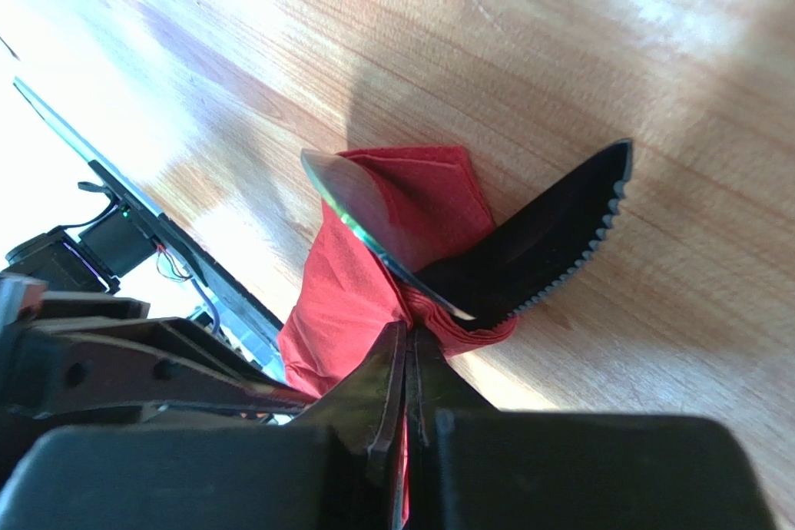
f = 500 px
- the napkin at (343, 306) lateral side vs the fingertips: left
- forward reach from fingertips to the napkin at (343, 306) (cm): 1.0
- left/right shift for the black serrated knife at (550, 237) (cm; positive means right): +2.4
